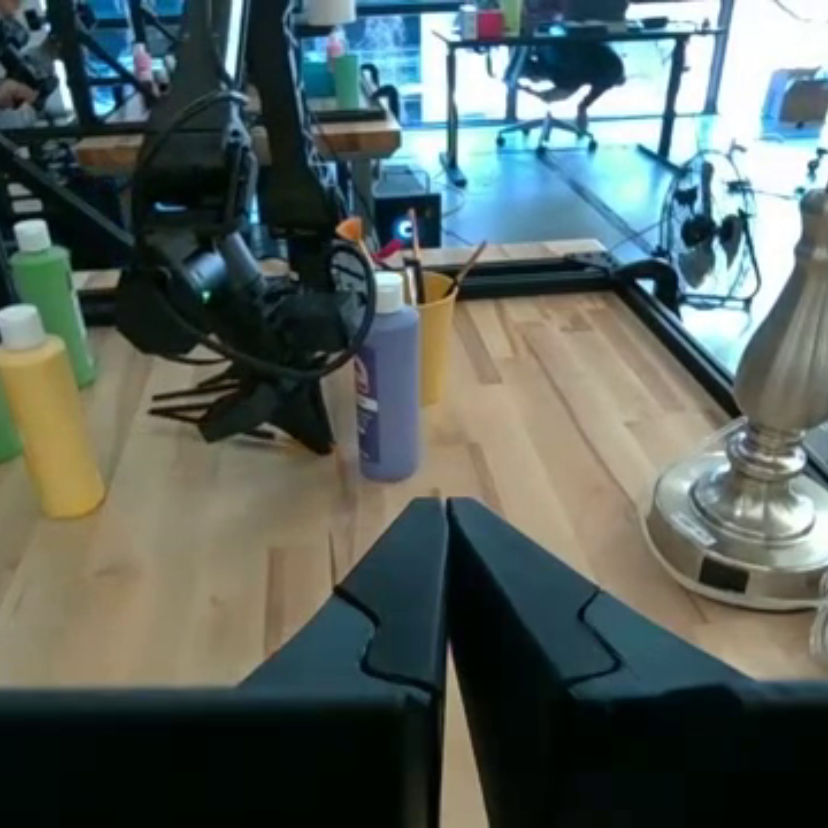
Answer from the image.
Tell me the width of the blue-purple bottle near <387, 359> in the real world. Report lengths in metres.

0.048

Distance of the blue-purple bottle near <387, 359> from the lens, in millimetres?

542

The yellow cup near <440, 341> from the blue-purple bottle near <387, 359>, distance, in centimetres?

13.2

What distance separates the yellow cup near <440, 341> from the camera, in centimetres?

66.4

